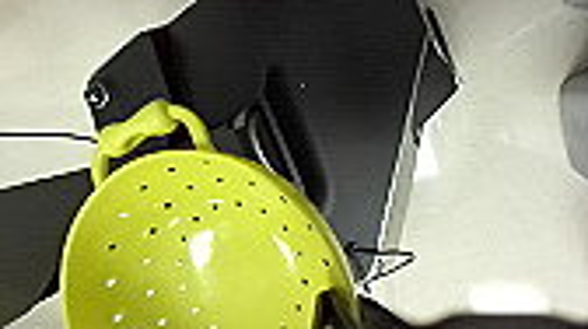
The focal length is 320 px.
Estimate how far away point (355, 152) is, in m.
0.42
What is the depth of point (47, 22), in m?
1.06
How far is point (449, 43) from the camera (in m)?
0.63
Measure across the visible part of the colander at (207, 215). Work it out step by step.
Physical span ≈ 10.6 cm
Endpoints: (78, 215), (320, 215)
Span in the image = 320 - 78 = 242 px
